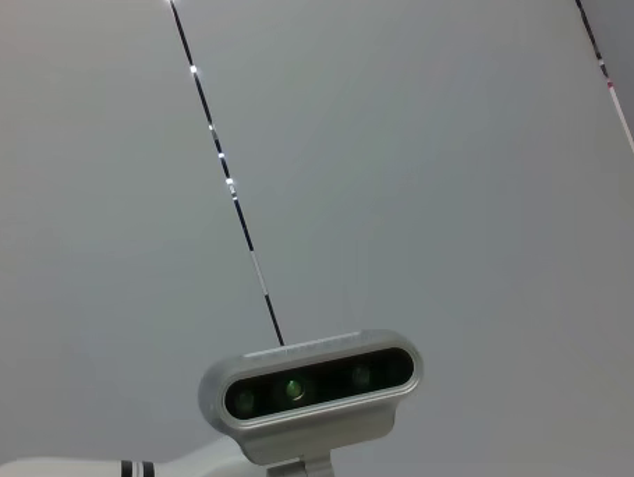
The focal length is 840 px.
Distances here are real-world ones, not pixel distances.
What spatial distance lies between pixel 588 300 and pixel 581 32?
27.4 cm

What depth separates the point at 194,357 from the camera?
0.818m

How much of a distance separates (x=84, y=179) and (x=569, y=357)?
50.9cm

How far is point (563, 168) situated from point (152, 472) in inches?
22.24

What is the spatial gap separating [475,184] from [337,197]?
5.53 inches

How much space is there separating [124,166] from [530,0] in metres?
0.448

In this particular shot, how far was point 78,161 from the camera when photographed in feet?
2.707

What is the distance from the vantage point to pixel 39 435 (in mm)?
798

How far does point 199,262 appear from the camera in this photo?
82.7 centimetres

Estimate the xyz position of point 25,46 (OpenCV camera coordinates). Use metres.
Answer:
(-0.287, -0.189, 0.825)

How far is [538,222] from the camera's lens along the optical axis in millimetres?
858

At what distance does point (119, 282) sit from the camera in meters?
0.818

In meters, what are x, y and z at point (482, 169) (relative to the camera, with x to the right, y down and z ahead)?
(0.168, -0.070, 0.859)

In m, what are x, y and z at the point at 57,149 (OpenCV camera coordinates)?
(-0.255, -0.087, 0.824)

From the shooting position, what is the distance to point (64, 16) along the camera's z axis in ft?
2.727

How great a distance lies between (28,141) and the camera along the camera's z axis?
2.691 feet

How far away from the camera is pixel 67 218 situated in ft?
2.688

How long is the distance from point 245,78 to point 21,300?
0.309 m
